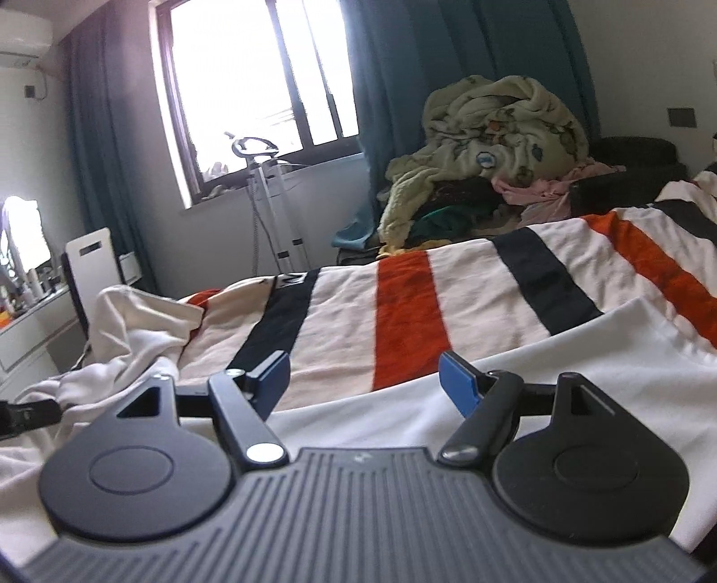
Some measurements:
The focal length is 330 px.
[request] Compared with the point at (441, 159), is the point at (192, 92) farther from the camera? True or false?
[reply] true
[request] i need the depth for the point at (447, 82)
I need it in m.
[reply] 1.47
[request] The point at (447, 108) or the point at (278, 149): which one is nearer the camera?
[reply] point at (447, 108)
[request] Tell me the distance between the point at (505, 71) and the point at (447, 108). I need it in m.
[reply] 0.49
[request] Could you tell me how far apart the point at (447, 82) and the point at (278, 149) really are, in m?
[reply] 1.00
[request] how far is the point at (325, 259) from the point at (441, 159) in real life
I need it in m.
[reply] 0.79
